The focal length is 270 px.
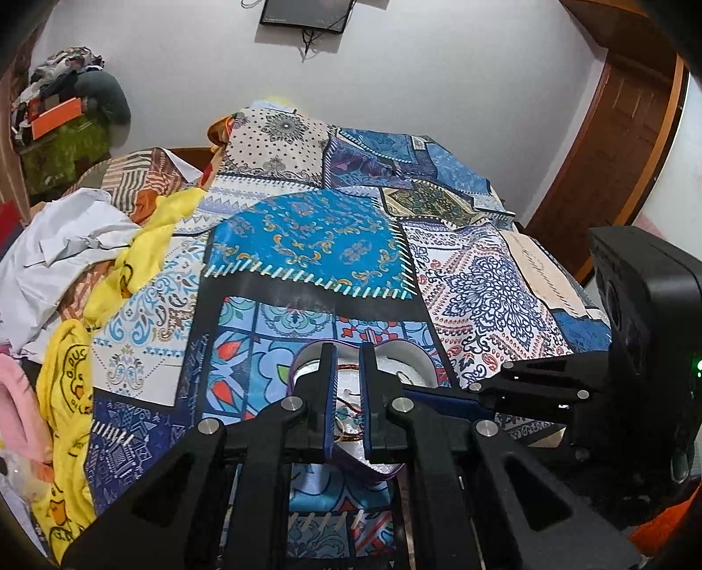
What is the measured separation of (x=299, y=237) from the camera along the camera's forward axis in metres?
0.288

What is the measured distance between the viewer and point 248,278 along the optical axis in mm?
229

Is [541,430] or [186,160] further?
[186,160]

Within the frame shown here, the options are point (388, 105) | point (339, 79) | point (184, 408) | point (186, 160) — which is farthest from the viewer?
point (388, 105)

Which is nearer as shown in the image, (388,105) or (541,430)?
(541,430)

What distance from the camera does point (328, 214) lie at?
1.136 ft

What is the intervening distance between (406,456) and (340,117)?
1.535 metres

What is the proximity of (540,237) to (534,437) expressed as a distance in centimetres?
229.0

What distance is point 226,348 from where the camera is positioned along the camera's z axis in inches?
7.32

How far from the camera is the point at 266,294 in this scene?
0.226 m

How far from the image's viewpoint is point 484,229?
1.201 ft

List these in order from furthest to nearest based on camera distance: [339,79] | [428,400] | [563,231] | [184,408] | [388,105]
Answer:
1. [563,231]
2. [388,105]
3. [339,79]
4. [184,408]
5. [428,400]

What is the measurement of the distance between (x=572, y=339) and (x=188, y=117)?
1.672 m

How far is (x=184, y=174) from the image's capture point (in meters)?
0.712

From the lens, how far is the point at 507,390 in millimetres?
119

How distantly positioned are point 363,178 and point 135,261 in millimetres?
516

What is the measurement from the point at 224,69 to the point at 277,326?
1.419m

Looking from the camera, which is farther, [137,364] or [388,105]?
[388,105]

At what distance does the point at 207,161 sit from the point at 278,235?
0.689 metres

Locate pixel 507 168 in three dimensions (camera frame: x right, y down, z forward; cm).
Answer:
(116.8, -86.7, 165.4)

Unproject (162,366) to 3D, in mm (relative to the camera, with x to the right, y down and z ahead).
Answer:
(-160, 70, 183)

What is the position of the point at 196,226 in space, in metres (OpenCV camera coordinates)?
(-0.224, -0.084, 0.343)

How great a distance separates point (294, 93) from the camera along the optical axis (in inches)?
43.97
